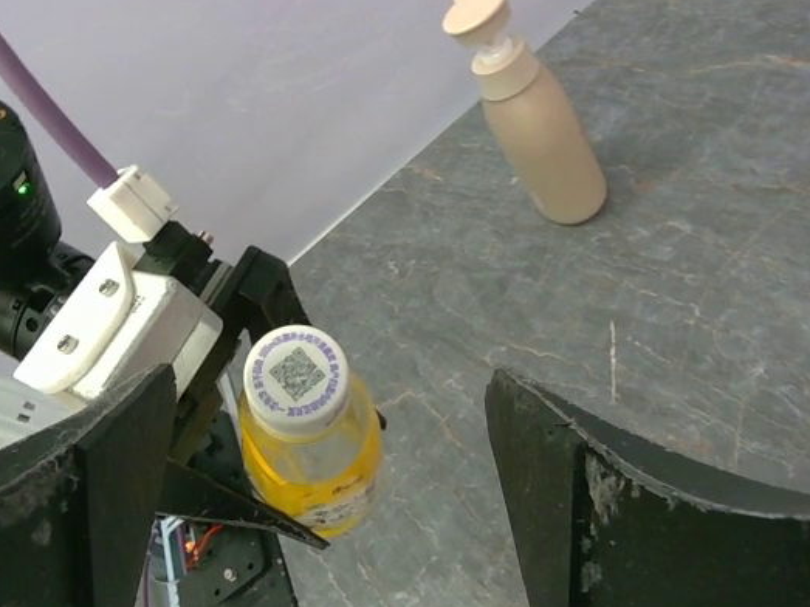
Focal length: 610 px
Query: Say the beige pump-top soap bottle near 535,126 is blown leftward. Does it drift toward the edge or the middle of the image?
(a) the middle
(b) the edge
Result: a
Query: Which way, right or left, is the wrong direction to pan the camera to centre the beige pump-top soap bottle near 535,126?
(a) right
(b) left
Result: b
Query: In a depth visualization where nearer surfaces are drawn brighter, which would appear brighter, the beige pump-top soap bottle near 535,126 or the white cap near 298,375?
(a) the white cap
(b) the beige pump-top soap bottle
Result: a
